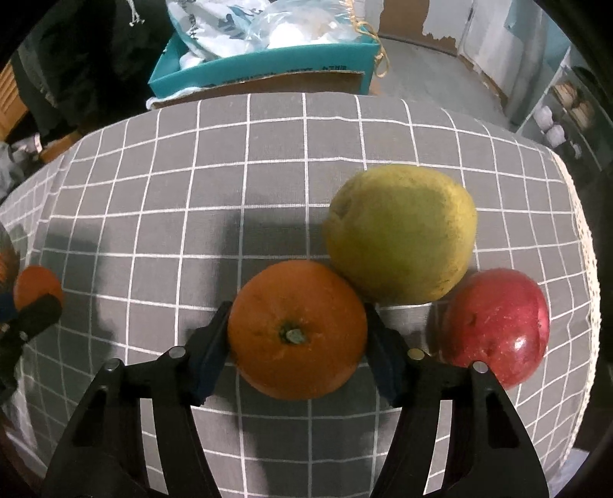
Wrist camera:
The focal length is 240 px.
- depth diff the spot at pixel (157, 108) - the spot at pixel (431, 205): 21.0 centimeters
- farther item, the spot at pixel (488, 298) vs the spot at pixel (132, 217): the spot at pixel (132, 217)
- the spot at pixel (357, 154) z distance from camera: 14.7 centimeters
